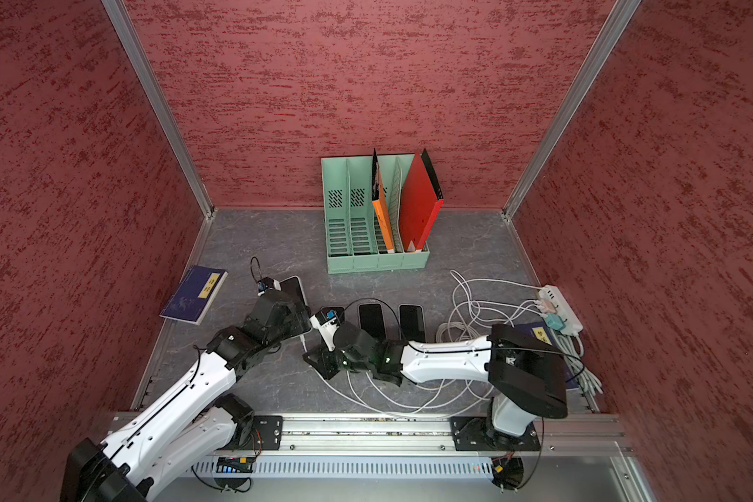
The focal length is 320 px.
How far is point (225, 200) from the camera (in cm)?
124.4
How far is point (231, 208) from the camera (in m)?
1.26
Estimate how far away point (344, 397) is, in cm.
79.2
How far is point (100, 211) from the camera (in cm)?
72.4
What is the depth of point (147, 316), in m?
0.90
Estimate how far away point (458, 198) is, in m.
1.23
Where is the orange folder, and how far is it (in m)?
(378, 199), 0.829 m
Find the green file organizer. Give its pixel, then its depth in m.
(355, 243), 1.128 m
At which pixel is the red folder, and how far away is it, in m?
(418, 219), 0.925 m
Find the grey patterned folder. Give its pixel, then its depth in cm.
(397, 175), 104.9 cm
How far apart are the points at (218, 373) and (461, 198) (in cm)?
104.6
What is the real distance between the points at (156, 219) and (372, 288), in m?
0.69
